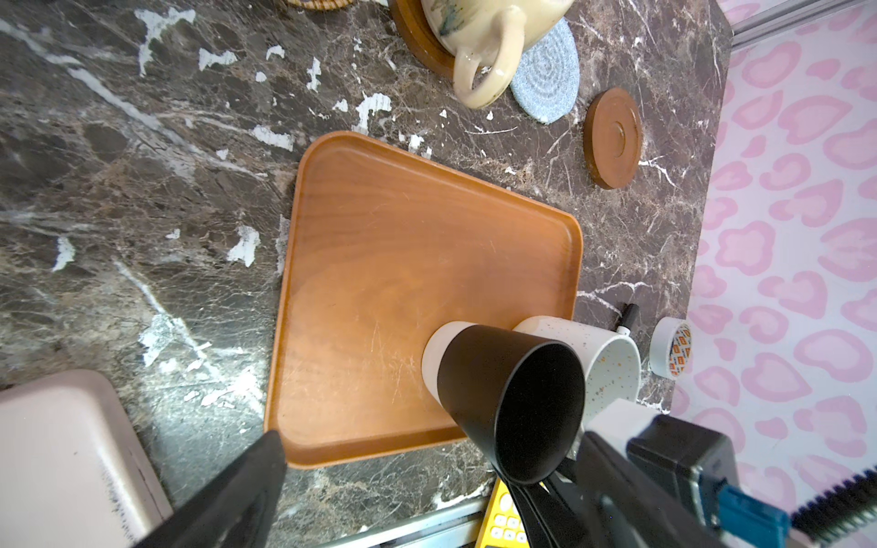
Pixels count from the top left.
Operator: how far ahead of the gripper tips is the grey-blue coaster at x=546, y=76 along its axis
Roughly is fine.
Robot: 298 millimeters
Operator: What is the forward (approach-axis) distance from the jaw tips to the brown coaster at x=613, y=128? Roughly is fine.
Robot: 345 millimeters
Operator: How much do the fingers need to go left or right to get in line with the brown coaster at x=613, y=128? Roughly is fine.
Robot: 233 millimeters to the right
Operator: Camera view: the grey-blue coaster at x=546, y=76 left or right of the gripper?
Robot: right
Operator: vertical offset of the grey-blue coaster at x=546, y=76 from the tool axis in the gripper's frame? Roughly is fine.
Robot: 115 millimeters up
